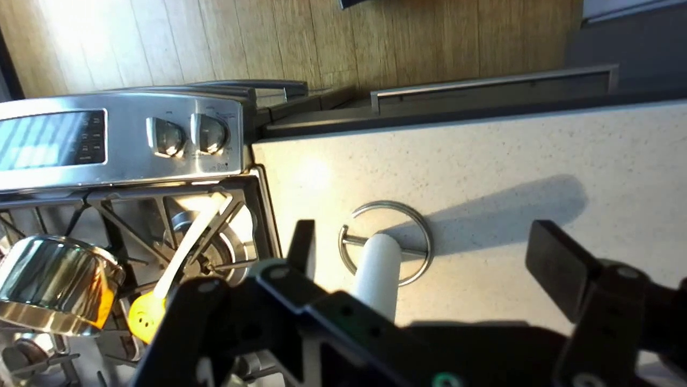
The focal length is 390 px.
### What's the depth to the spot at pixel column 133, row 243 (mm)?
It's 648 mm away.

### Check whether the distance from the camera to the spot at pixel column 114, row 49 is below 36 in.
nope

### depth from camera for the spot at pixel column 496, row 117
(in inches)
It's roughly 19.7 in from the lens.

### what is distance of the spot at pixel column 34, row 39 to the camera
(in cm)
Roughly 163.2 cm.

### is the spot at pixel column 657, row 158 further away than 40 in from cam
nope

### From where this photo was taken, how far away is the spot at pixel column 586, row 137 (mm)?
479 mm, roughly.

